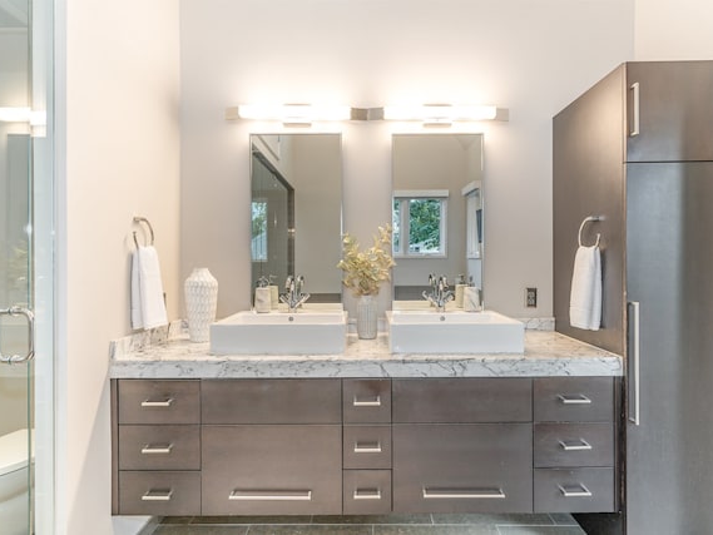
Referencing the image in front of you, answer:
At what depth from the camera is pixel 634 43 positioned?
8.18 feet

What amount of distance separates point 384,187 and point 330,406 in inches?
48.8

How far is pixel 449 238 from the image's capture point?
99.9 inches

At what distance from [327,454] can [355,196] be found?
4.40 feet

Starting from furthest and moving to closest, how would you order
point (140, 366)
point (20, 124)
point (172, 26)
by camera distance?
point (172, 26)
point (140, 366)
point (20, 124)

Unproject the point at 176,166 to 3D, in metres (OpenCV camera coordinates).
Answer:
(-0.96, -0.54, 2.53)

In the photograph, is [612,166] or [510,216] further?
[510,216]

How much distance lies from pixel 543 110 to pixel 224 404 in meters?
2.18

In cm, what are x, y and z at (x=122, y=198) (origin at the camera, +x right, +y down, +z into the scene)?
(-98, -29, 200)

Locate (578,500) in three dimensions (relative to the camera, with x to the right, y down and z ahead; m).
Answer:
(0.89, 0.93, 1.85)

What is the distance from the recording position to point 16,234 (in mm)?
1633

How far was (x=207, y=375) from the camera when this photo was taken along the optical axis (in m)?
1.89

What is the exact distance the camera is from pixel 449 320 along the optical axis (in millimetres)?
2387

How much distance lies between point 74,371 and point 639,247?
2.16 m

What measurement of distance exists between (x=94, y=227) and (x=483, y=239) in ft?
6.04

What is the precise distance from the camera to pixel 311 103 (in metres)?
2.56

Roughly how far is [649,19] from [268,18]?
2.00m

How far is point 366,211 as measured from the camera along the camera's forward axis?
2.58 metres

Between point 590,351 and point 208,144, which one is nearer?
point 590,351

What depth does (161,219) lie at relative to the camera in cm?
235

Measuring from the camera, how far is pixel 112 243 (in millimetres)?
1917

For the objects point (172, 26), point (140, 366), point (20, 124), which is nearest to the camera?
point (20, 124)

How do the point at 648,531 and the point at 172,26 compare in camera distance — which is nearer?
the point at 648,531
